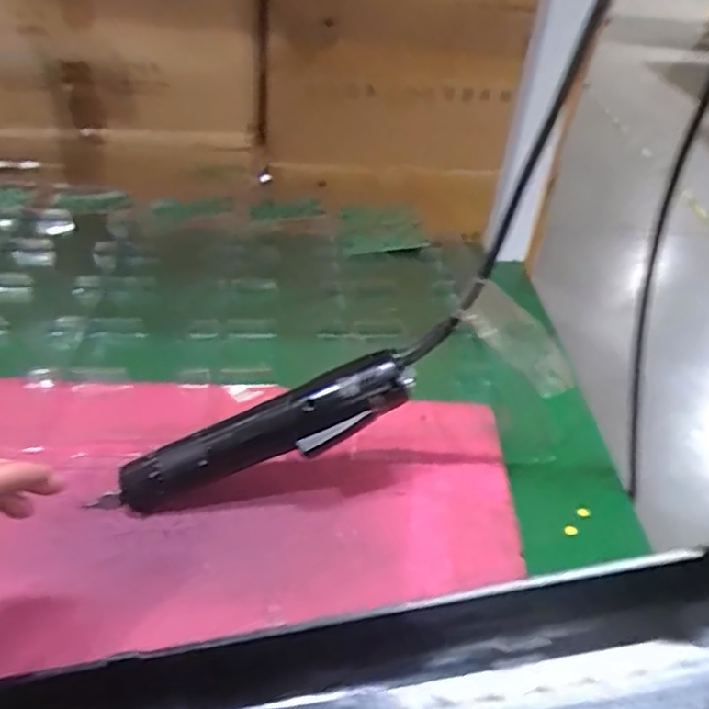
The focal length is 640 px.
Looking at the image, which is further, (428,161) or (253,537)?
(428,161)

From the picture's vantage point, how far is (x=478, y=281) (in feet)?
1.273

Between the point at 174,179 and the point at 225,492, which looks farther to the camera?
the point at 174,179

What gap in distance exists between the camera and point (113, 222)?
74.7cm

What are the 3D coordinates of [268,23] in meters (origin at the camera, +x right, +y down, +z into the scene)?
(-0.126, -0.488, 0.932)

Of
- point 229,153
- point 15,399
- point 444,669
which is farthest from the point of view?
point 229,153

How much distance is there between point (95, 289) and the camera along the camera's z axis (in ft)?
2.080

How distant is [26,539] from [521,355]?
0.334 metres

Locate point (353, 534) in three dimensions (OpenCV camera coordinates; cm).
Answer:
(-0.1, 11.9, 43.0)

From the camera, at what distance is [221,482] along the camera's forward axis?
452 mm

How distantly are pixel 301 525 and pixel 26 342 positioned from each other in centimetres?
31.5

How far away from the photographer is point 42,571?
1.293 ft

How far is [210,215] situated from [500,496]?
0.480 meters

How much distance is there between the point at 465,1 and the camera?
0.994 metres

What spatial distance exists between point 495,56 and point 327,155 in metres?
0.323

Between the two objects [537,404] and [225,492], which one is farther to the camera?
[537,404]

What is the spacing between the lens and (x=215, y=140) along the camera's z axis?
45.18 inches

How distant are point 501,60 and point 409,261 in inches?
21.07

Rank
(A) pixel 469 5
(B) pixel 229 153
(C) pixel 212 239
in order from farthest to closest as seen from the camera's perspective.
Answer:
(B) pixel 229 153 > (A) pixel 469 5 > (C) pixel 212 239

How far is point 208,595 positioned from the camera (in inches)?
15.58

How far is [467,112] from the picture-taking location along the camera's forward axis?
111.8cm

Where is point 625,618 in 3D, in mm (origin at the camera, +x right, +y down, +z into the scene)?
(114, 111, 274)

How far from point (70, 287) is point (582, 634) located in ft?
1.785
